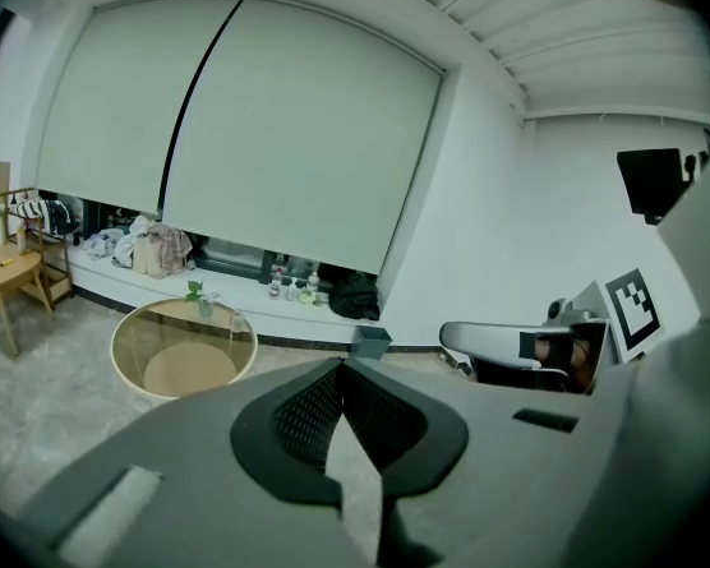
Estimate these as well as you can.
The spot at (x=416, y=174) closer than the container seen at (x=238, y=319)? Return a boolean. false
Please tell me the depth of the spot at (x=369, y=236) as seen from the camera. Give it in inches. 58.0 in
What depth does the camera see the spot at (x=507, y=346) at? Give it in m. 0.123 m
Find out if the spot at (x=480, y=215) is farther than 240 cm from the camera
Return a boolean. false
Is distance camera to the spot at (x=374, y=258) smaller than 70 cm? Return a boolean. false
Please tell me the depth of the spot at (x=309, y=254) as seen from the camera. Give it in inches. 54.1 in
